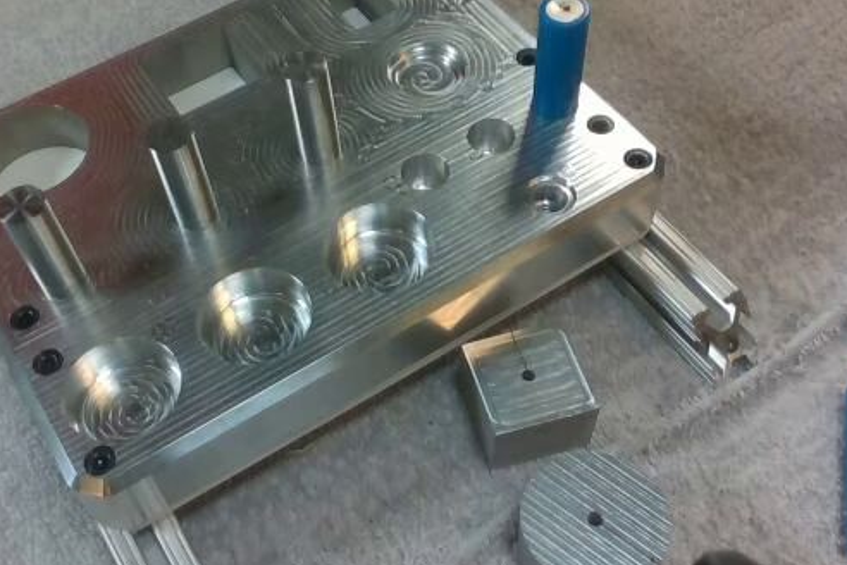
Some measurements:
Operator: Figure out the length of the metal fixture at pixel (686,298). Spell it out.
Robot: Six centimetres
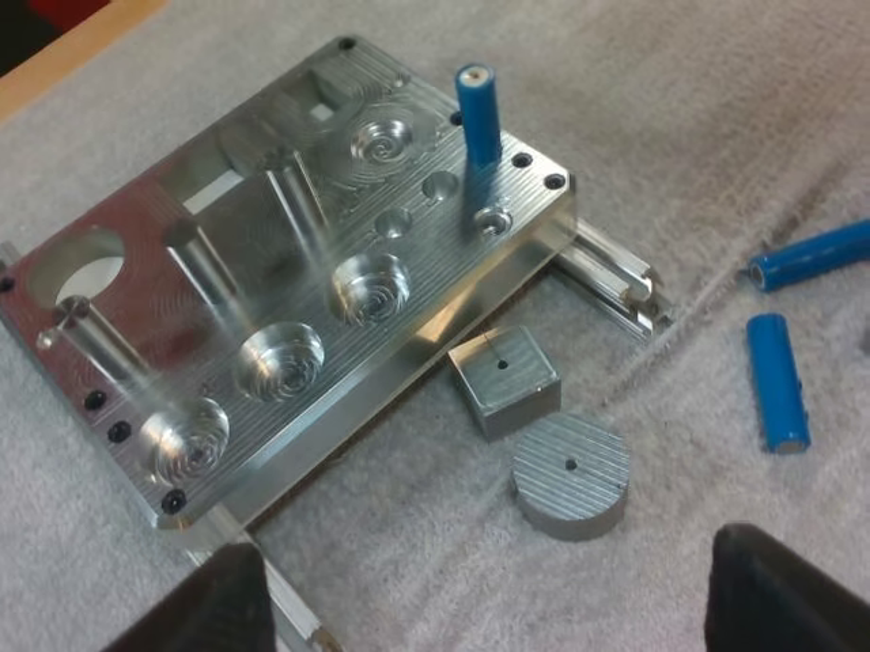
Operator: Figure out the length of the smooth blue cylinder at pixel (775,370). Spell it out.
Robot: Seven centimetres
